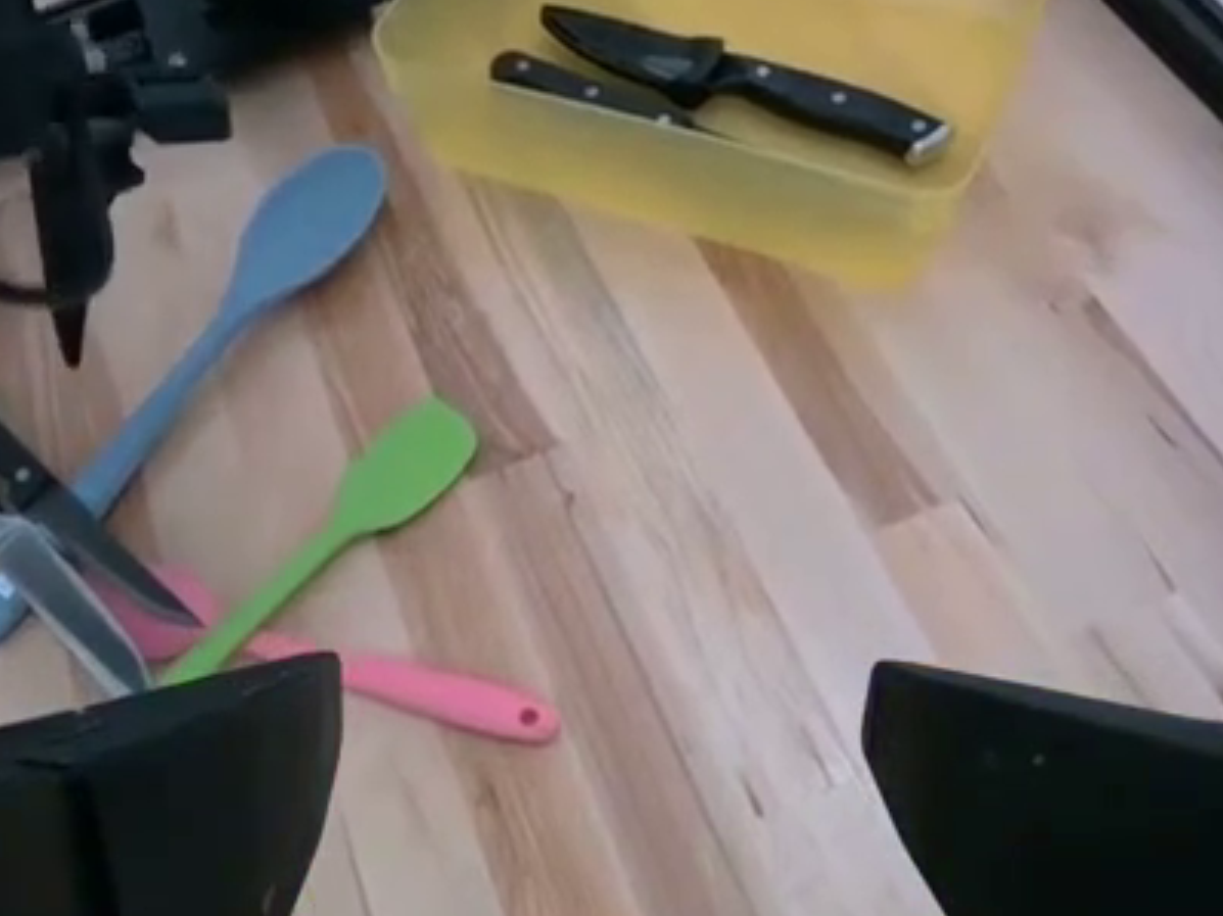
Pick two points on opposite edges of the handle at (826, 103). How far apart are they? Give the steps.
Actual span ≈ 10.3 cm
Endpoints: (725, 66), (941, 146)
Span in the image = √((941 − 725)² + (146 − 66)²) = 230 px
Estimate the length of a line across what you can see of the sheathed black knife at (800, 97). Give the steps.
Actual span ≈ 19.2 cm
Endpoints: (555, 38), (951, 134)
Span in the image = √((951 − 555)² + (134 − 38)²) = 407 px
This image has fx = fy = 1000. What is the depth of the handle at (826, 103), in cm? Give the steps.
Distance from the camera = focal length × actual span ÷ span in the image = 1000 × 10.3 ÷ 230 = 44.8 cm
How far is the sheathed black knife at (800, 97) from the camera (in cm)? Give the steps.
Distance from the camera = focal length × actual span ÷ span in the image = 1000 × 19.2 ÷ 407 = 47.2 cm
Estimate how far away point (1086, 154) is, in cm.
42.8
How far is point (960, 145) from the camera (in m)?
0.434
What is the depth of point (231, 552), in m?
0.408
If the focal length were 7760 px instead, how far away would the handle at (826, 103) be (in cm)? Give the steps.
Distance from the camera = focal length × actual span ÷ span in the image = 7760 × 10.3 ÷ 230 = 347.5 cm
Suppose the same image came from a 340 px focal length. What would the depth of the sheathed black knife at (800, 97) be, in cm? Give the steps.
Distance from the camera = focal length × actual span ÷ span in the image = 340 × 19.2 ÷ 407 = 16.0 cm
